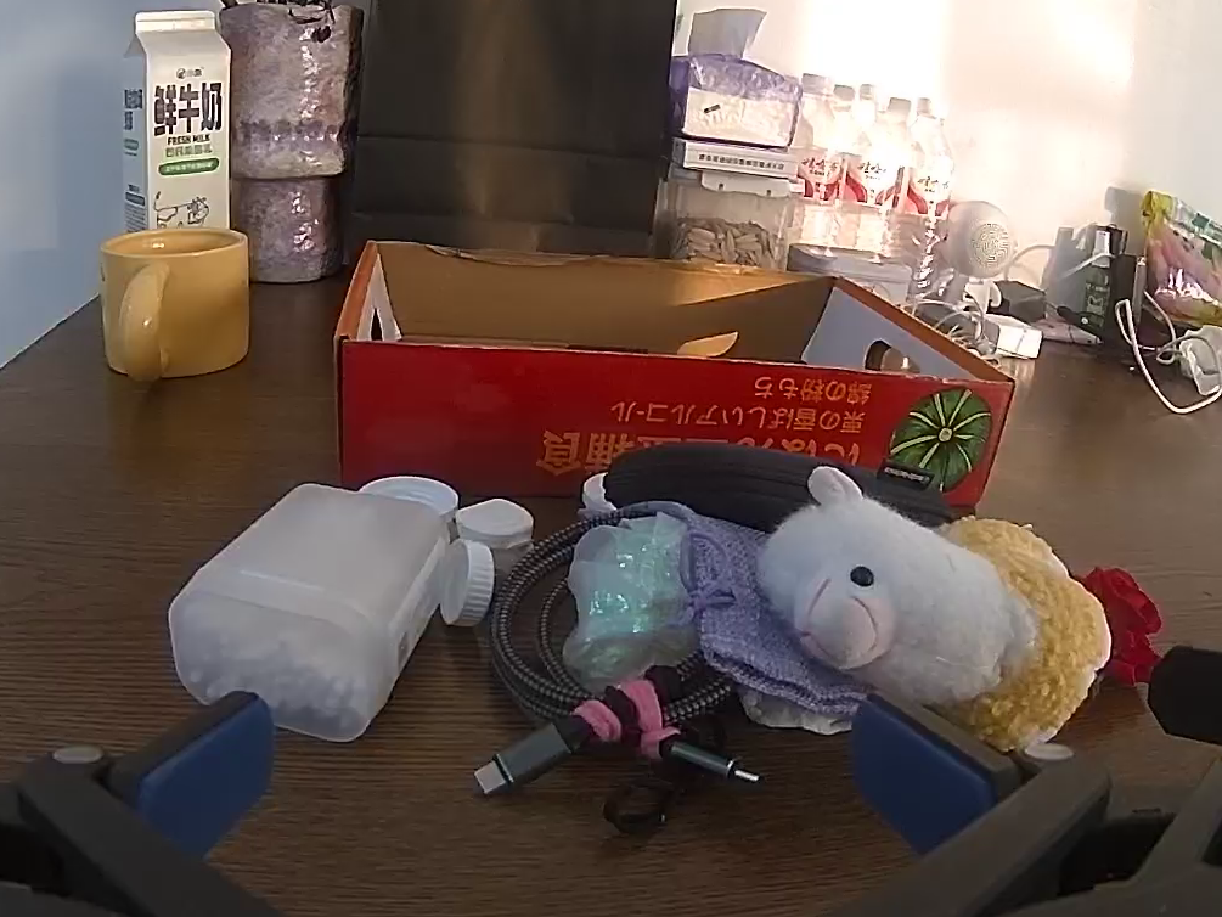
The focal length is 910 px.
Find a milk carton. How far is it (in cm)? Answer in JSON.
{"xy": [176, 122], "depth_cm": 62.0}
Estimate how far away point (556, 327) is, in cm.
60.7
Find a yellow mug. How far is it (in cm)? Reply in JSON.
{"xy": [176, 298], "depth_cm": 48.8}
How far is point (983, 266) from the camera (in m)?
0.852
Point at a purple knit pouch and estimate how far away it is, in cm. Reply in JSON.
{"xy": [742, 639], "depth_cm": 24.5}
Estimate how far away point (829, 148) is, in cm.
82.1
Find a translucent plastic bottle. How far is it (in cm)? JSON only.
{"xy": [310, 614], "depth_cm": 24.7}
